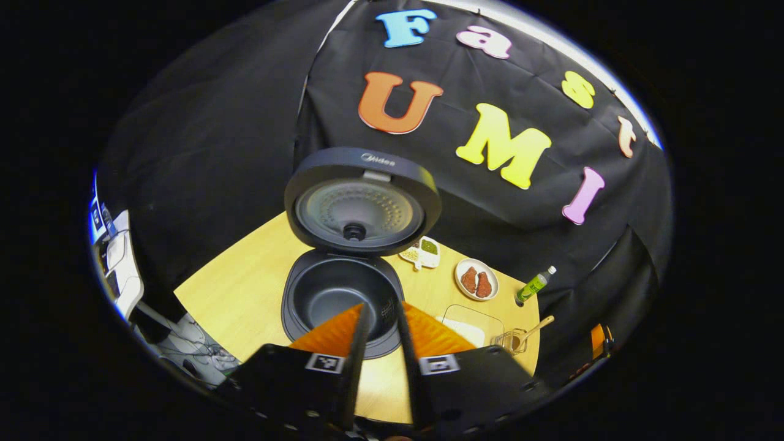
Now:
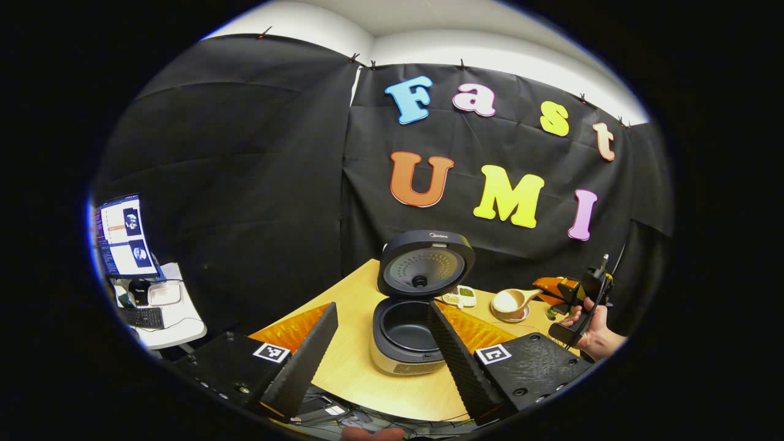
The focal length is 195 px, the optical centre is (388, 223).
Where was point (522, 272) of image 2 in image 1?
[501, 239]
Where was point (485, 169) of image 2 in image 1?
[481, 107]
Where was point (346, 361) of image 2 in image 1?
[262, 321]
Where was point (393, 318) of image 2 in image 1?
[319, 279]
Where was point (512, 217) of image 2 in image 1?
[503, 170]
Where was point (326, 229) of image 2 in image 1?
[279, 156]
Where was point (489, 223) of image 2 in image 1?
[472, 169]
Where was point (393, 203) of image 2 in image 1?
[359, 125]
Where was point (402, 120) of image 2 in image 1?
[388, 43]
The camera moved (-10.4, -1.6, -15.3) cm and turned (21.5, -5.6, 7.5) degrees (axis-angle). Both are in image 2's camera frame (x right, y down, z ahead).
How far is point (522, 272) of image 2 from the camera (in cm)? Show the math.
In image 1: (501, 239)
Lens distortion: too large to triangulate
Estimated depth ~ 80.6 cm
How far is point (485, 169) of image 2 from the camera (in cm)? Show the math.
In image 1: (481, 107)
Lens distortion: too large to triangulate
Estimated depth ~ 80.2 cm
